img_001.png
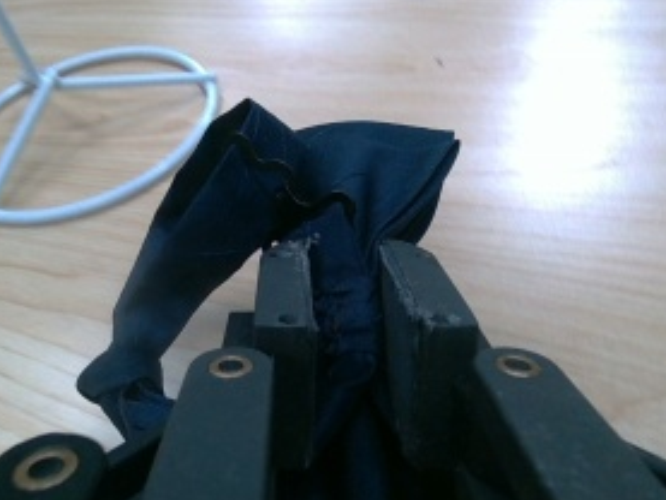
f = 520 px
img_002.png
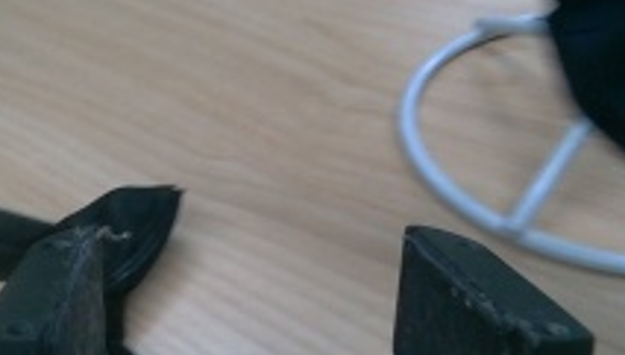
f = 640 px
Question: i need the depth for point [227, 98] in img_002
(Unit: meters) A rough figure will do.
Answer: 0.26

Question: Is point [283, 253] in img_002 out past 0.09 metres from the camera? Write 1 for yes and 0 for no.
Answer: 1

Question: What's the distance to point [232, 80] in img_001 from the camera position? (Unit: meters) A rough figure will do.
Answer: 0.27

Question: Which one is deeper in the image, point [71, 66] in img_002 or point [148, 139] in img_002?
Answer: point [71, 66] in img_002

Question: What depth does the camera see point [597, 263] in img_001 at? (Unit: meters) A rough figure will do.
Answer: 0.17

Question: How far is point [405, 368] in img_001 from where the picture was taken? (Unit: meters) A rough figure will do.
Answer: 0.08

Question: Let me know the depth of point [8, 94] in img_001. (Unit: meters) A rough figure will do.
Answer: 0.28

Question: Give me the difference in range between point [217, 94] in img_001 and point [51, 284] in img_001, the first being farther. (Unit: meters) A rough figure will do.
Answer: 0.07

